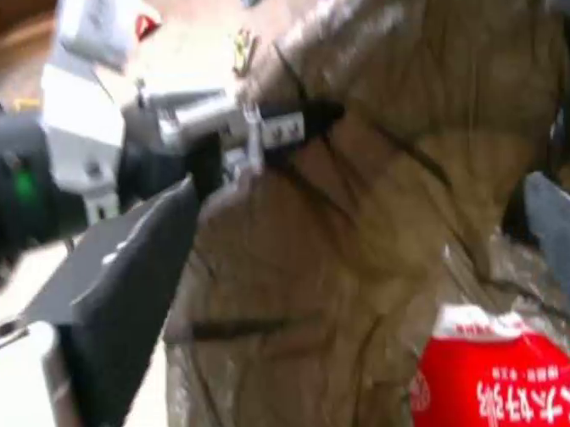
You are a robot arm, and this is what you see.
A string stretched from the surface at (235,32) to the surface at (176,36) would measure 26 cm.
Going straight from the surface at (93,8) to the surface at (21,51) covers 192 cm.
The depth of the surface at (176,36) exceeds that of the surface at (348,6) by 137 cm.
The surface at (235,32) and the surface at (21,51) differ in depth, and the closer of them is the surface at (235,32).
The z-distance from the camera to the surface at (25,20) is 187 cm.
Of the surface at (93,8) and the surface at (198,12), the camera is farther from the surface at (198,12).
